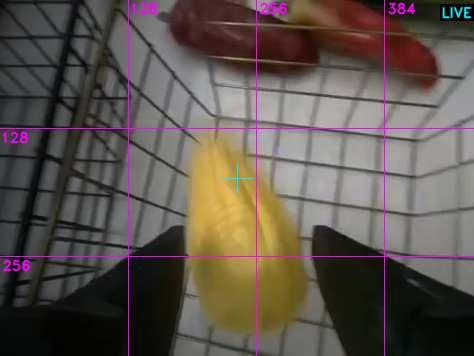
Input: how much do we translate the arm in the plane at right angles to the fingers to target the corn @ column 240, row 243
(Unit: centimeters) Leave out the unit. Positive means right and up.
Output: (-0.1, -1.9)
